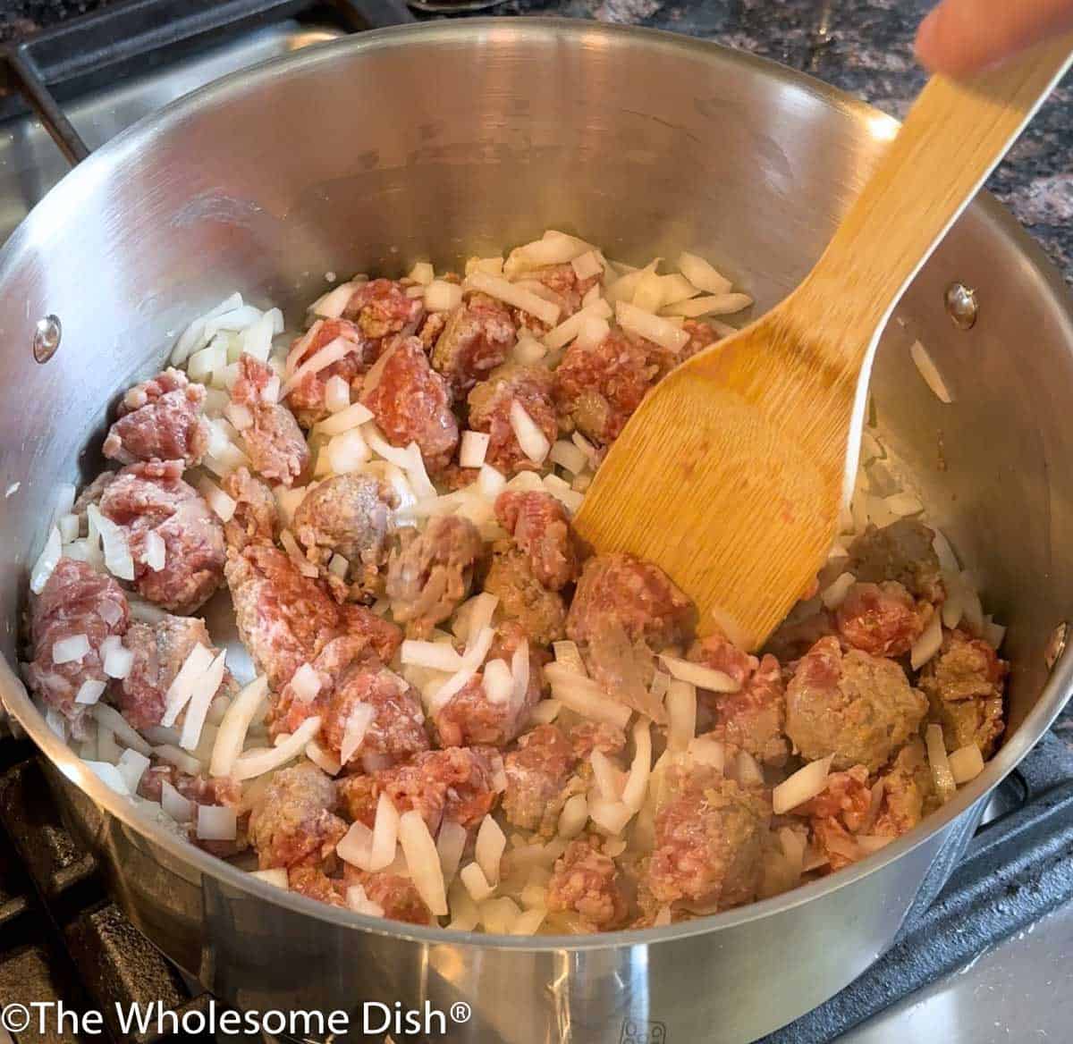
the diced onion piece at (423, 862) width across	8 millimeters
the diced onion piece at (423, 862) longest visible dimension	26 millimeters
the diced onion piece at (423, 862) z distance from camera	414 millimeters
